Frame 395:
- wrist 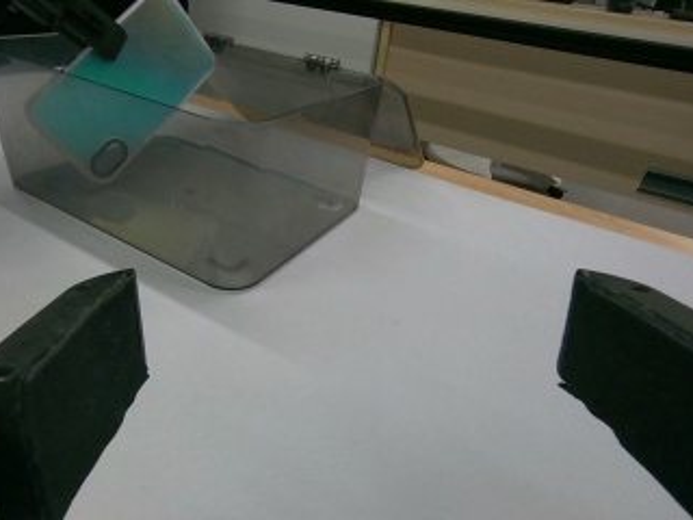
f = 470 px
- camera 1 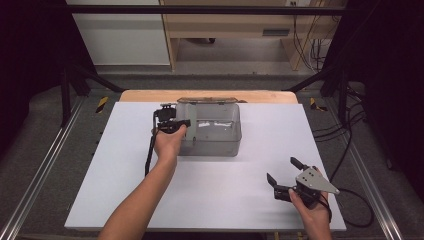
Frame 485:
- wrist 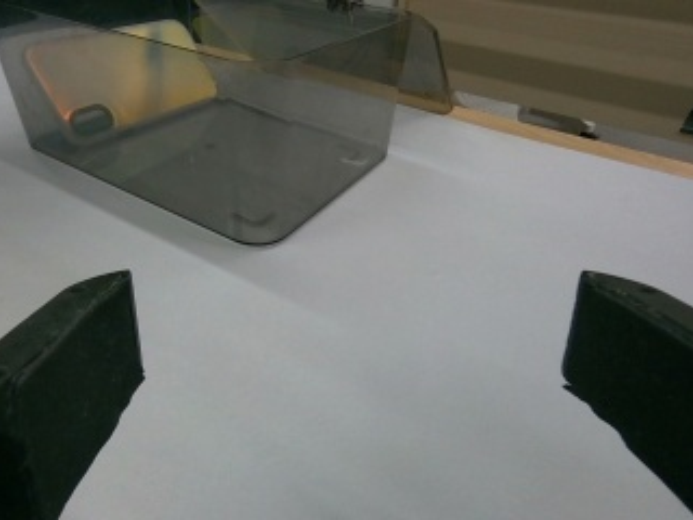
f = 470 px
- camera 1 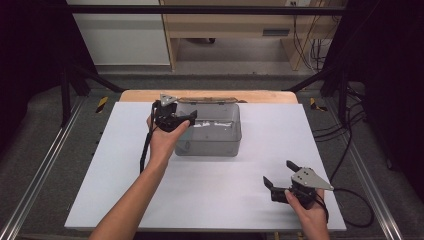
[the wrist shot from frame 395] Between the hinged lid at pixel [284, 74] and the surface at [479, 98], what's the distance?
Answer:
about 113.6 cm
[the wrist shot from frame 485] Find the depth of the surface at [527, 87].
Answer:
about 134.5 cm
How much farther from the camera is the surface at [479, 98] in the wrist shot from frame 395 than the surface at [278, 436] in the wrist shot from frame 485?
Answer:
120.7 cm
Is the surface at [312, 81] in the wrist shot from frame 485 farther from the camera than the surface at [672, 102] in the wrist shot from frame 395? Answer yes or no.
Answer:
no
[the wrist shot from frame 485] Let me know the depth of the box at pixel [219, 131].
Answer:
about 21.6 cm
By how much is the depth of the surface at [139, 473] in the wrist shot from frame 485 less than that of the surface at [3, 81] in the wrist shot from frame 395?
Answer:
12.4 cm
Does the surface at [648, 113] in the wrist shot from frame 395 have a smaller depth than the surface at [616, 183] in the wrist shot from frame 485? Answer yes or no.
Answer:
no
